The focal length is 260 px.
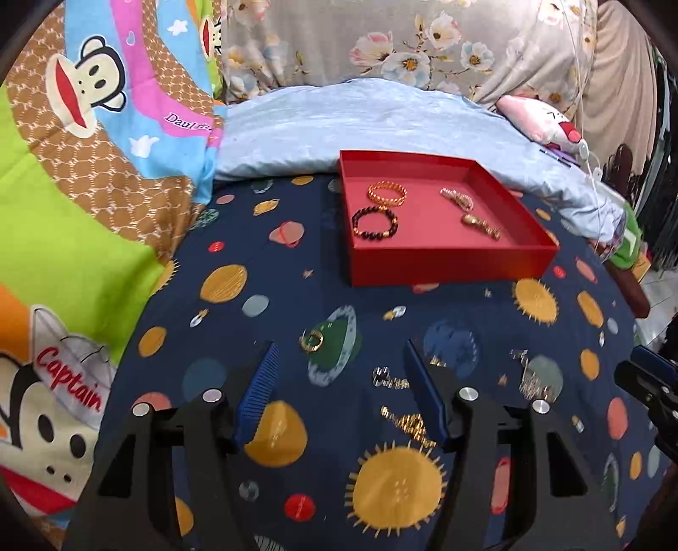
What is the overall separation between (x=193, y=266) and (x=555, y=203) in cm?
70.2

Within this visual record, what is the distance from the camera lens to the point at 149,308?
0.22m

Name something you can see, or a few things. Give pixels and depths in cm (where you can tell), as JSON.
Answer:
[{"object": "pale blue pillow", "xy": [381, 123], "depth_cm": 54.2}, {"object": "cartoon-monkey blanket", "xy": [85, 140]}, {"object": "red tray", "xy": [448, 259], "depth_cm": 21.9}]

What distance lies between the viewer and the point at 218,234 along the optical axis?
12.05 inches

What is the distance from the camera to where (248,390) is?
79mm

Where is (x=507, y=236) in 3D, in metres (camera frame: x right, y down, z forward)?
(0.232, -0.054, 0.305)

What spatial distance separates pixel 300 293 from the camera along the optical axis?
0.782ft

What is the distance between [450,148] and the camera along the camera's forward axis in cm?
45.1

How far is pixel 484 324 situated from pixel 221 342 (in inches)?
9.22

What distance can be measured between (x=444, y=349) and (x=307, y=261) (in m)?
0.16

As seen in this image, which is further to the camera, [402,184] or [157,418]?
[402,184]

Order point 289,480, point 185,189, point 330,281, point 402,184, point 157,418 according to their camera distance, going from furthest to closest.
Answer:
point 402,184 → point 185,189 → point 330,281 → point 289,480 → point 157,418

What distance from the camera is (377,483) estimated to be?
0.13 m

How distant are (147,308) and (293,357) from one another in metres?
0.18

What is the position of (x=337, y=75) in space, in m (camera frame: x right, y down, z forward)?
(-0.008, -0.857, 0.881)

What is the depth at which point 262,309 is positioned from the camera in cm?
22.5

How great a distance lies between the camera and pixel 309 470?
5.26 inches

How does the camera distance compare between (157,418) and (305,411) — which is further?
(305,411)
